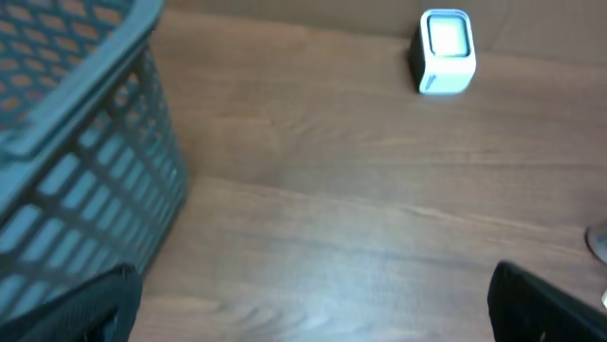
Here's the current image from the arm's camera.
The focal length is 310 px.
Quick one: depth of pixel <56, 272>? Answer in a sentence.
The distance between the lens and pixel <56, 272> is 8.1 inches.
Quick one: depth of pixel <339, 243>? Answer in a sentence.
The distance between the lens and pixel <339, 243> is 16.3 inches.
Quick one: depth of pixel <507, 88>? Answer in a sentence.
The distance between the lens and pixel <507, 88> is 22.6 inches.
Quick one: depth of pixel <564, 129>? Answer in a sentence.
The distance between the lens and pixel <564, 129> is 21.0 inches.
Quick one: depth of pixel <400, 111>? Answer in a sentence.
The distance between the lens and pixel <400, 111> is 20.9 inches.
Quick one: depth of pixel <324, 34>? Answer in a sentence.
The distance between the lens and pixel <324, 34> is 24.3 inches.
